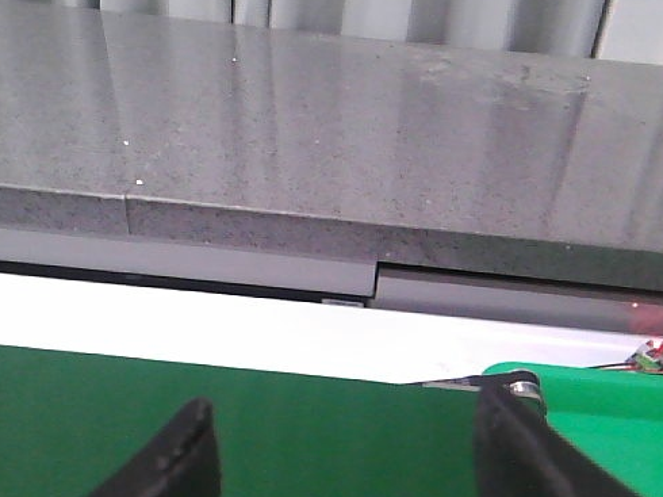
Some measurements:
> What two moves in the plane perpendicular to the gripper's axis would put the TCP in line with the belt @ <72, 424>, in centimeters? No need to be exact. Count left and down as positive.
16, 15
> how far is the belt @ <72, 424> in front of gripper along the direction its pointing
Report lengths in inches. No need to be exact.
9
